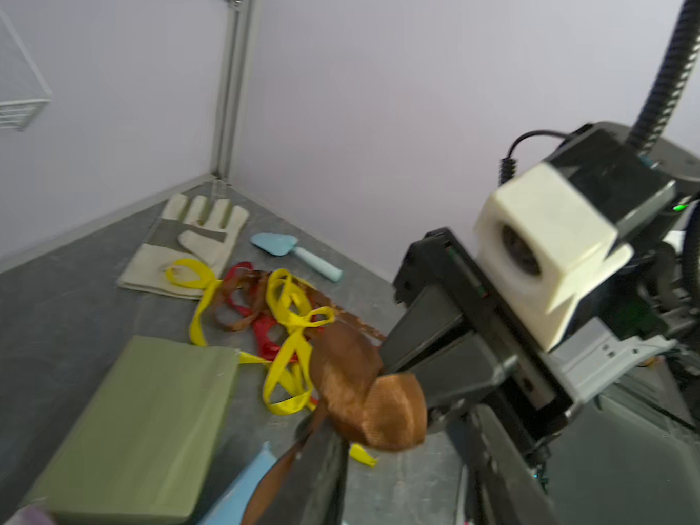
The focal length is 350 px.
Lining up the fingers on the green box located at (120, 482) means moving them 26.6 cm to the left and 25.8 cm down.
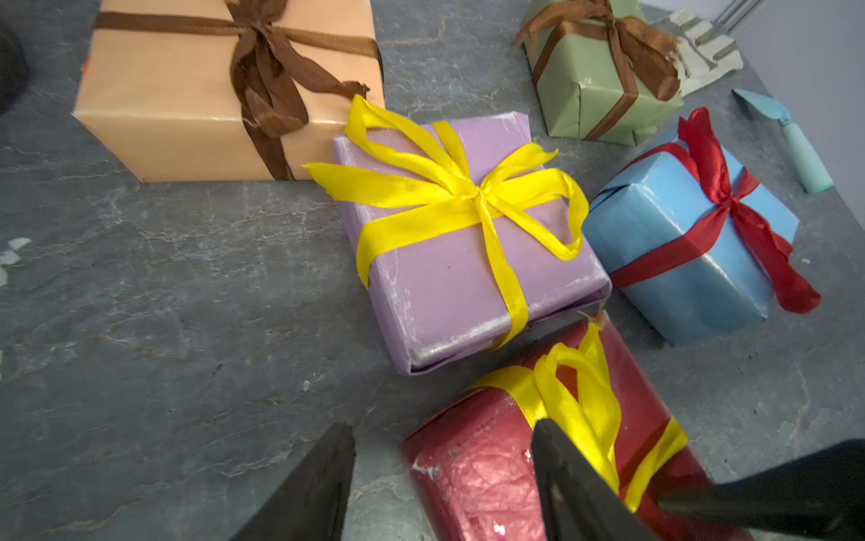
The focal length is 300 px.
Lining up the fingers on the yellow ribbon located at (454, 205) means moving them 1.1 cm to the right and 3.8 cm up.
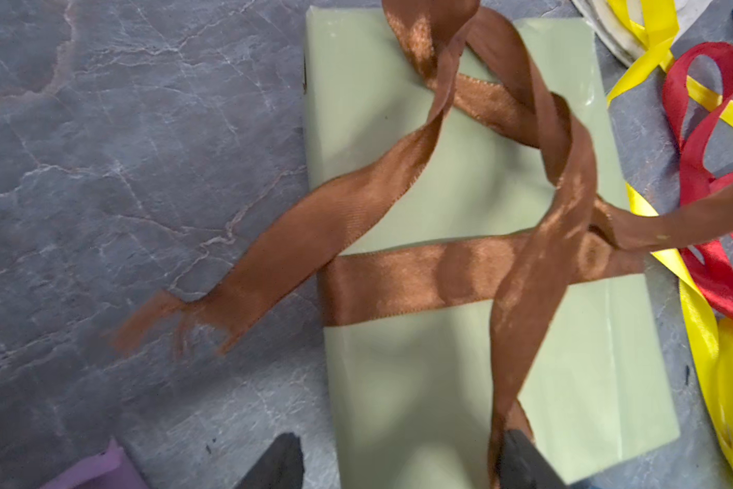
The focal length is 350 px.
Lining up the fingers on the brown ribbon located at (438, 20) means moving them 1.7 cm to the right and 10.2 cm up.
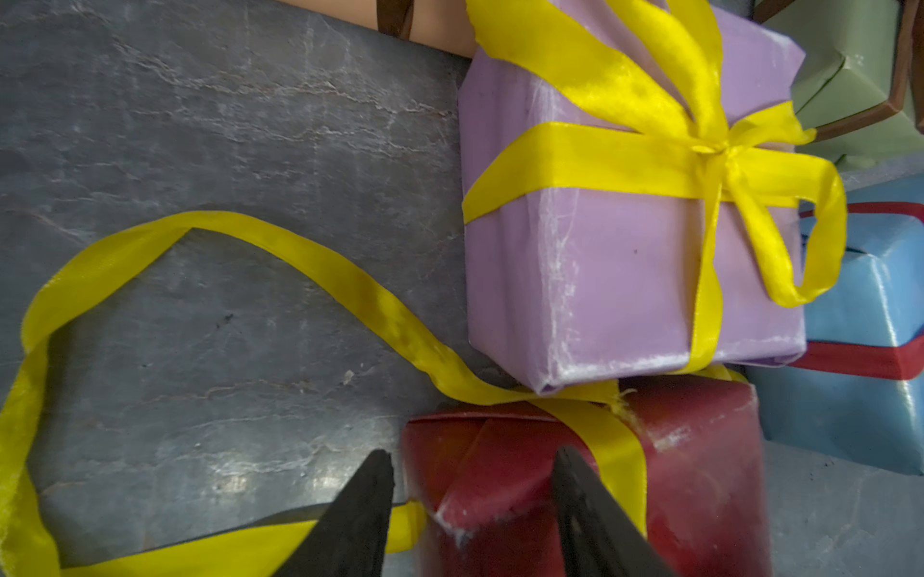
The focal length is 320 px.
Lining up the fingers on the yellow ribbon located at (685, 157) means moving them 7.4 cm to the right and 7.4 cm up.
